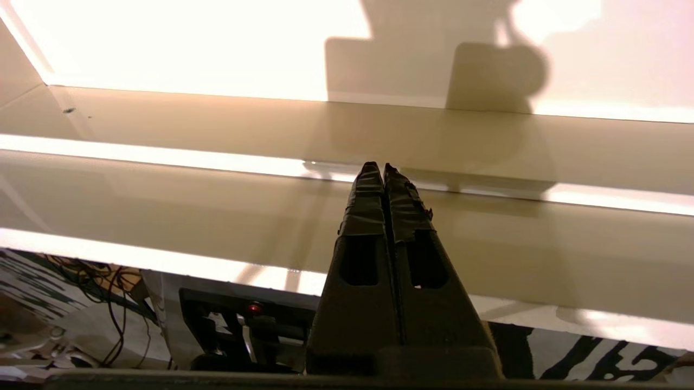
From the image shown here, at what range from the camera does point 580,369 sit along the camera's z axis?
918 millimetres

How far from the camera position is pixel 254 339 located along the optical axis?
0.637m
